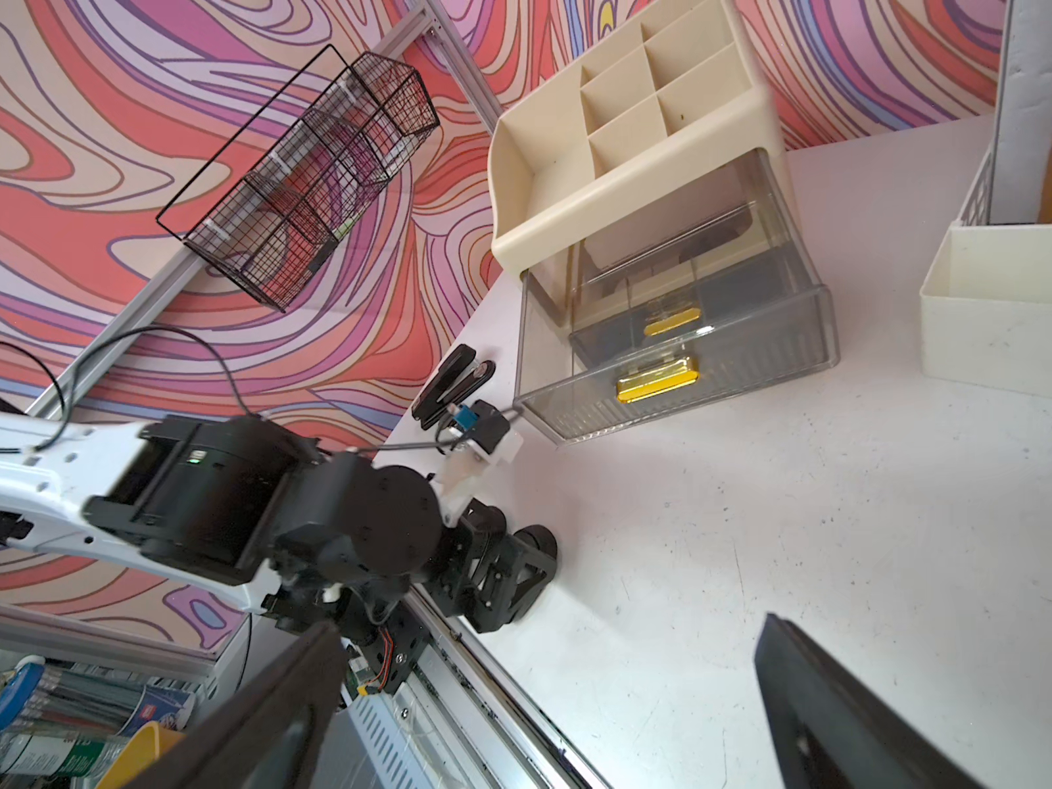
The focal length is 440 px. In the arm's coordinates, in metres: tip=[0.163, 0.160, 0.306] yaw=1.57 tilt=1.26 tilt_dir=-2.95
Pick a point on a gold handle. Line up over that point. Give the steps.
Gold handle: pixel (676, 373)
Where the gripper would land: (794, 774)
Gap right in the picture ≈ 0.019 m (as if seen from straight overhead; perspective puts the point's pixel left of the landing spot)
Gap up in the picture ≈ 0.156 m
Picture right, in the arm's axes = (cos(yaw), sin(yaw)) = (cos(1.57), sin(1.57)) = (0.001, 1.000)
Picture up, in the arm's axes = (-sin(yaw), cos(yaw)) = (-1.000, 0.001)
Move = gap right × picture right + gap up × picture up = 0.019 × (0.001, 1.000) + 0.156 × (-1.000, 0.001) = (-0.156, 0.019) m
Target = tip + move = (0.163, 0.160) + (-0.156, 0.019) = (0.007, 0.179) m
Length of the move = √((-0.156)² + 0.019²) = 0.157 m
Lined up to begin with (within 0.02 m)? 0.157 ≥ 0.02, so no
